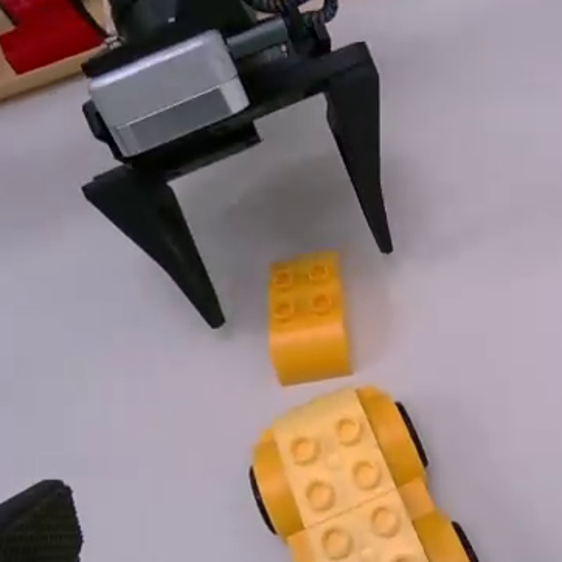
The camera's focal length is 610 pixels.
[request] what's the forward distance to the orange brick at pixel (309, 326) from the fingertips along the approach axis
(in m) A rough figure will do. Tell me briefly.
[reply] Around 0.15 meters forward.
[request] Is the robot's tool lined up with the orange brick at pixel (309, 326), allowing 0.03 meters of error? Answer yes or no.
[reply] No.
